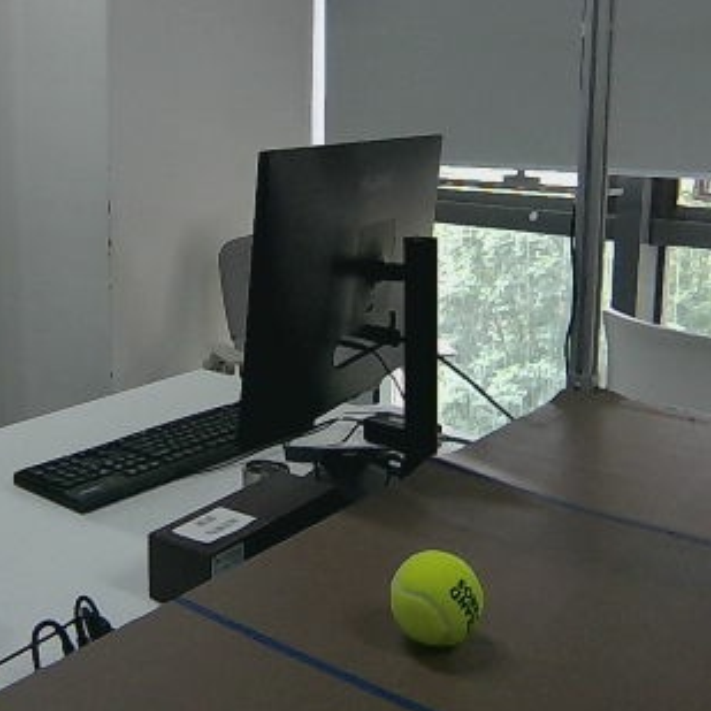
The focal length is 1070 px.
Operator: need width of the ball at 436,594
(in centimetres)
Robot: 6.7 centimetres
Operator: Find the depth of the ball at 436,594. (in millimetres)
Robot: 771 millimetres
